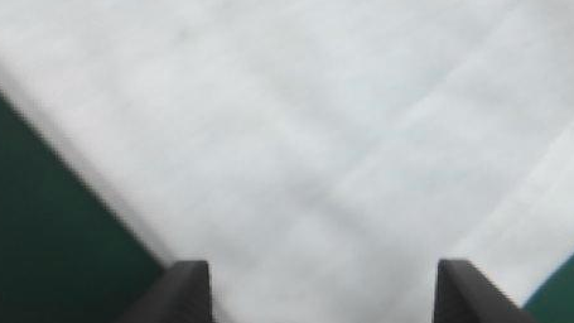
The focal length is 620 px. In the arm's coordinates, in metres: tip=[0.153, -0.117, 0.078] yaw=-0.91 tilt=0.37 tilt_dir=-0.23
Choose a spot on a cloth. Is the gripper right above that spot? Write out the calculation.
Cloth: pixel (329, 81)
Where the gripper would land: (316, 288)
Offset right in the image ≈ 0.006 m
Offset up in the image ≈ 0.042 m
Image right, in the arm's axes = (cos(yaw), sin(yaw)) = (cos(-0.91), sin(-0.91)) = (0.614, -0.790)
Image up, in the arm's axes = (-sin(yaw), cos(yaw)) = (0.790, 0.614)
Move = offset right × image right + offset up × image up = 0.006 × (0.614, -0.790) + 0.042 × (0.790, 0.614) = (0.037, 0.021) m
Target = tip + move = (0.153, -0.117) + (0.037, 0.021) = (0.190, -0.096) m
Distance to move = √(0.037² + 0.021²) = 0.043 m
Lined up (within 0.02 m)? 0.043 ≥ 0.02, so no
